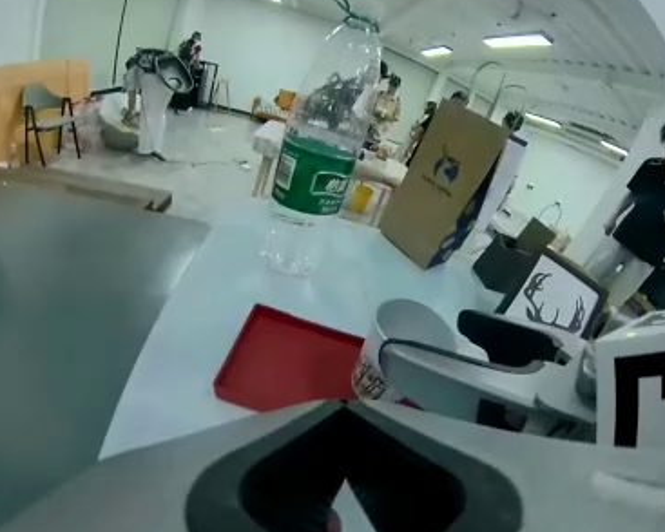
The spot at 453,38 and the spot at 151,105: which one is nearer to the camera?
The spot at 151,105
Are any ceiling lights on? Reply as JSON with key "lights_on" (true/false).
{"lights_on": true}
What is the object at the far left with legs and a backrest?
It is a chair.
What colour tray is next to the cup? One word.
Red
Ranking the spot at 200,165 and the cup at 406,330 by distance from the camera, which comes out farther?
The spot at 200,165
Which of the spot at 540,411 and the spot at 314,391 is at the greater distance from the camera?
The spot at 314,391
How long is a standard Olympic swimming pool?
50 metres
